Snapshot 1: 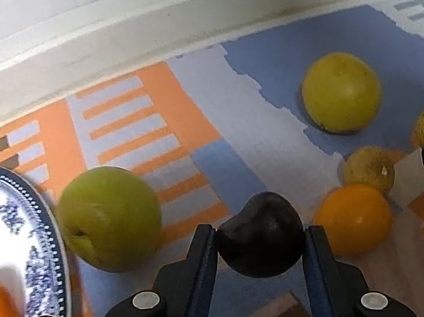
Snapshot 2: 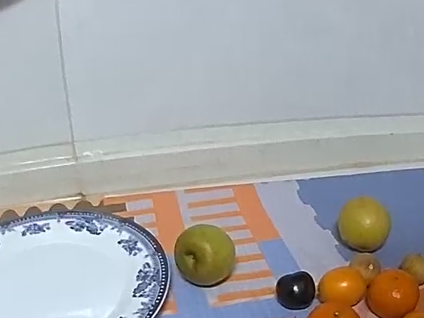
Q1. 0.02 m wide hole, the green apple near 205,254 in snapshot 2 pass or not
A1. no

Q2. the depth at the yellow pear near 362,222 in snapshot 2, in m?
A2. around 0.392 m

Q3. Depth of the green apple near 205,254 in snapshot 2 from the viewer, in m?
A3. around 0.357 m

